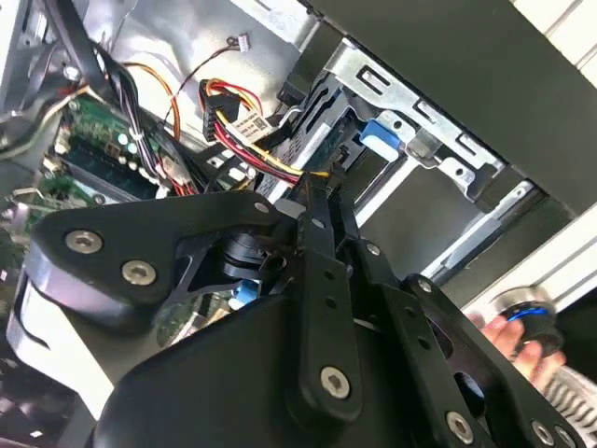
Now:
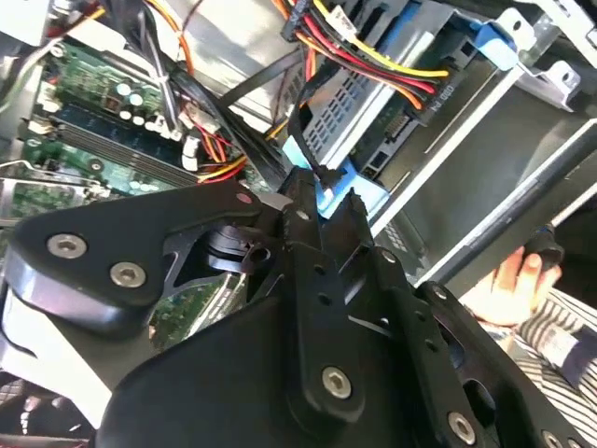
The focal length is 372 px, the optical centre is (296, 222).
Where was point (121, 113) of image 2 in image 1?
[119, 158]
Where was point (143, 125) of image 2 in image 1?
[136, 170]
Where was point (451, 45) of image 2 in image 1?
[346, 135]
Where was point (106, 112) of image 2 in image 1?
[108, 156]
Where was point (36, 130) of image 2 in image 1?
[49, 166]
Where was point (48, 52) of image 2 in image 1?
[66, 105]
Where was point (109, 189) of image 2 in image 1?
hidden
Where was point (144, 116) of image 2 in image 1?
[138, 162]
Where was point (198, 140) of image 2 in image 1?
[168, 189]
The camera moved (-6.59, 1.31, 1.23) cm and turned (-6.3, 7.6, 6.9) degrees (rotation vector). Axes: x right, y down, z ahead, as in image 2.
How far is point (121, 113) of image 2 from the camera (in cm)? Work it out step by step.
Match in image 1: (119, 158)
Lens distortion: small
Without the rotation = (119, 158) rotated by (6.3, -7.6, -6.9) degrees = (39, 135)
Parallax in x = 39 - 121 = -82 px
Pixels from centre = 39 - 296 = -257 px
Depth = (focal length * move right - pixels from centre * move ahead) / parallax = (372 * (-6.59) - (-257) * 1.23) / (-82) = (-2451.48 - (-316.11)) / (-82) = -2135.37 / (-82) = 26.0 cm
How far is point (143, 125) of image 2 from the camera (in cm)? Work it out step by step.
Match in image 1: (136, 170)
Lens distortion: small
Without the rotation = (136, 170) rotated by (6.3, -7.6, -6.9) degrees = (61, 147)
Parallax in x = 61 - 143 = -82 px
Pixels from centre = 61 - 296 = -235 px
Depth = (focal length * move right - pixels from centre * move ahead) / parallax = (372 * (-6.59) - (-235) * 1.23) / (-82) = (-2451.48 - (-289.05)) / (-82) = -2162.43 / (-82) = 26.4 cm
